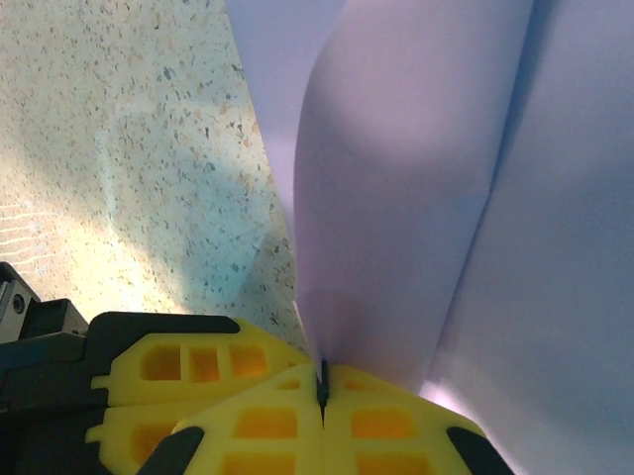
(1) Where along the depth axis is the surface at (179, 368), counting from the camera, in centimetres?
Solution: Somewhere near 10.9 centimetres.
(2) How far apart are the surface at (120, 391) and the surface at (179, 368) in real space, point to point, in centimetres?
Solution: Best guess: 1.9 centimetres.
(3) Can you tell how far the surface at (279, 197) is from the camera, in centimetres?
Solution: About 11.7 centimetres from the camera.
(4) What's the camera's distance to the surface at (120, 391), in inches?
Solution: Estimated at 3.6 inches.
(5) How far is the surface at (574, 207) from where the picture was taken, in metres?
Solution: I'd say 0.069 metres.
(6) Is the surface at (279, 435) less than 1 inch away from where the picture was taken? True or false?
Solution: false
